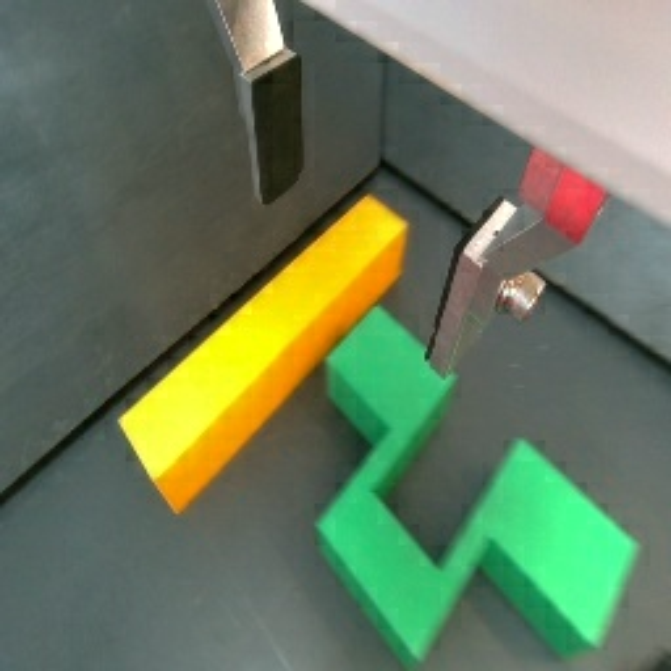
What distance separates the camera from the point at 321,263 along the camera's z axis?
271mm

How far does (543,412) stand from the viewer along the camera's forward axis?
10.09 inches

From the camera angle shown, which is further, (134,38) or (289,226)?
(289,226)

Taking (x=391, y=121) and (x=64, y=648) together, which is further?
(x=391, y=121)

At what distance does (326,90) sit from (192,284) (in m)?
0.156

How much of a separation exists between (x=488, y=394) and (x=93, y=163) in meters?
0.271

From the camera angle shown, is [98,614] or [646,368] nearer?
[98,614]

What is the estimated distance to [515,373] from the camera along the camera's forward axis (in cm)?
27.0

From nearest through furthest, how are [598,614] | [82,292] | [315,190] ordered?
[598,614], [82,292], [315,190]

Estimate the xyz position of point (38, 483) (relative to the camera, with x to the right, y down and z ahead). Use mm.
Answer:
(-172, 65, 241)

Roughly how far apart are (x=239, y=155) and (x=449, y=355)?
0.223m

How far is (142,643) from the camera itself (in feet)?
0.660

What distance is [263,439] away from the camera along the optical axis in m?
0.252

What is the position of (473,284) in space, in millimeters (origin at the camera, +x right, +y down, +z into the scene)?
(39, -11, 110)

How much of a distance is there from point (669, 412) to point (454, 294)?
0.749 ft

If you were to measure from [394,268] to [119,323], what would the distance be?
0.190m

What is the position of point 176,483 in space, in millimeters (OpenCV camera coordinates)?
(-80, 58, 216)

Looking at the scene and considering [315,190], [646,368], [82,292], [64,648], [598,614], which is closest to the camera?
[598,614]

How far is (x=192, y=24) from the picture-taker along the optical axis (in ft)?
0.896

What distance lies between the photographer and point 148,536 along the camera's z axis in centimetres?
22.6

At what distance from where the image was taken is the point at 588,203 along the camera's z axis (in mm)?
85

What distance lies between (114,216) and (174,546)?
0.513 ft

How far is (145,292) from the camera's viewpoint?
268 millimetres
